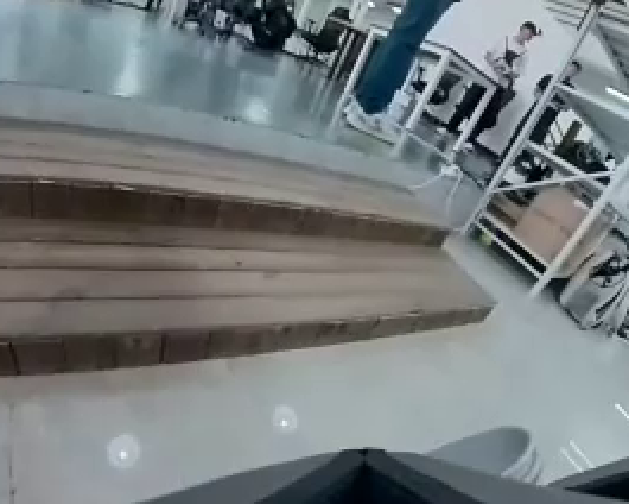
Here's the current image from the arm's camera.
Q: distance between the surface at (x=620, y=36) and the low wooden platform near (x=136, y=248)?
232.7 cm.

If I'm looking through this camera, how far away is the low wooden platform near (x=136, y=248)?
73.9 cm.

Work out which of the surface at (x=437, y=429) and the surface at (x=428, y=310) is closer to the camera.
The surface at (x=437, y=429).

In three-dimensional space, how far apart are the surface at (x=276, y=279) and the surface at (x=404, y=51)?
137.8 cm.

Distance from camera: which is greater, the surface at (x=276, y=279) or the surface at (x=418, y=255)?
The surface at (x=418, y=255).

From the camera, how far is the surface at (x=404, y=51)?
158.5 cm.

For my depth test, please say which of the surface at (x=620, y=36) and the surface at (x=65, y=84) is the farther object.
The surface at (x=620, y=36).

